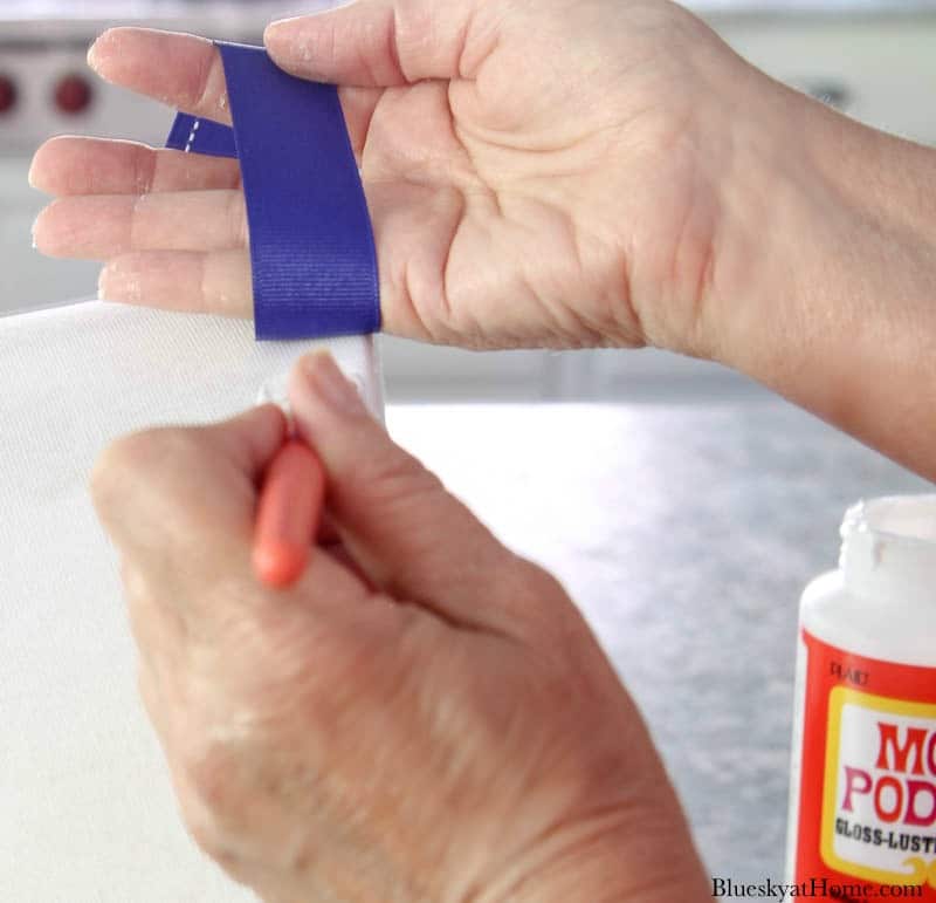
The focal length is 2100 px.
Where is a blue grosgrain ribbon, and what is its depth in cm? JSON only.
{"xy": [295, 199], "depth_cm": 61.8}
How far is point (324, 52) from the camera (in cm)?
66.9
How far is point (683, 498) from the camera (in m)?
0.891
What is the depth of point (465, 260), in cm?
65.4
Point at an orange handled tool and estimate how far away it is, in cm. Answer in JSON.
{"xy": [288, 514], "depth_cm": 43.3}
